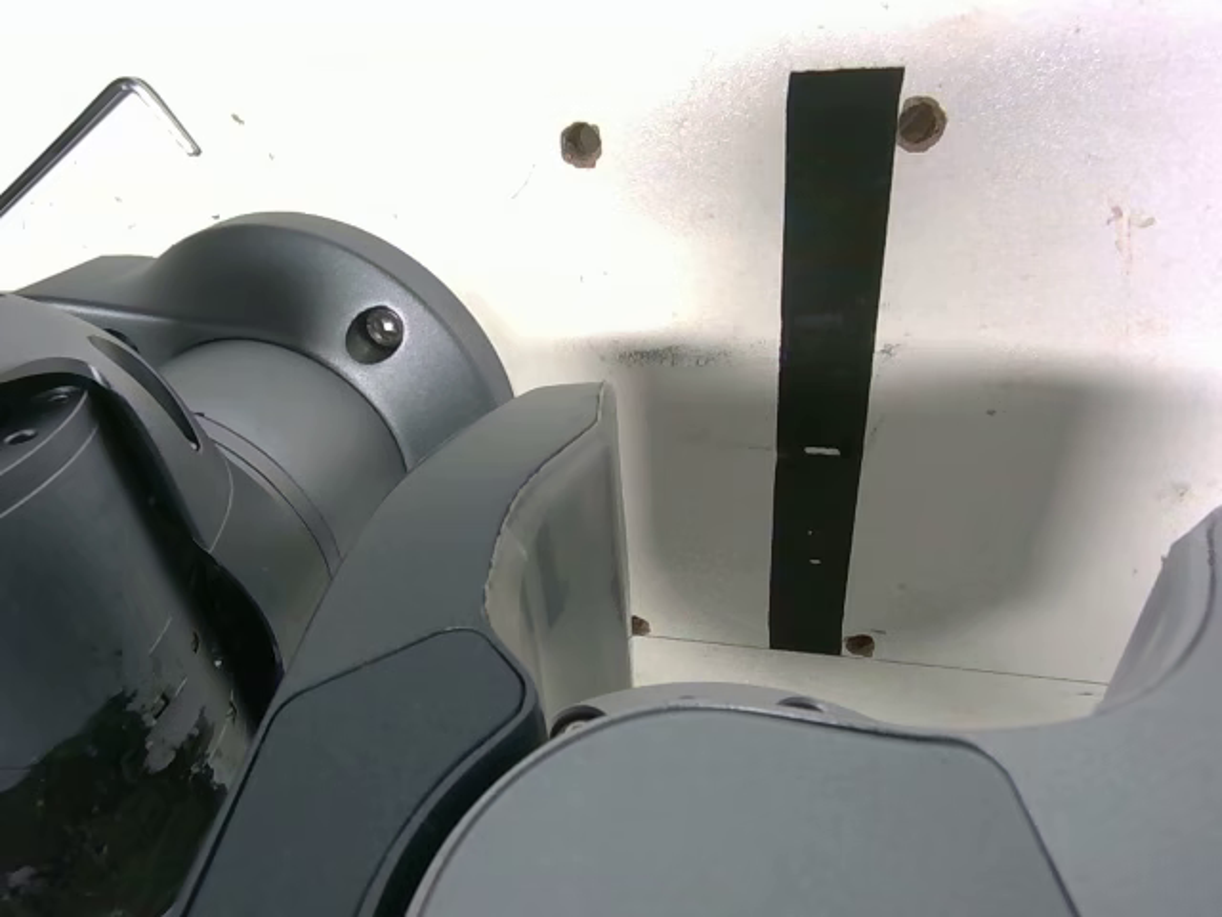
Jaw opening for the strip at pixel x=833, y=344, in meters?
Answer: roughly 0.020m
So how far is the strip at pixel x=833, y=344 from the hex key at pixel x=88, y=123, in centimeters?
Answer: roughly 17.6cm
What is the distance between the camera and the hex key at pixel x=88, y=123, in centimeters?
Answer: roughly 16.9cm
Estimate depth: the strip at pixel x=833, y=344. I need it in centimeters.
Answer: roughly 16.2cm
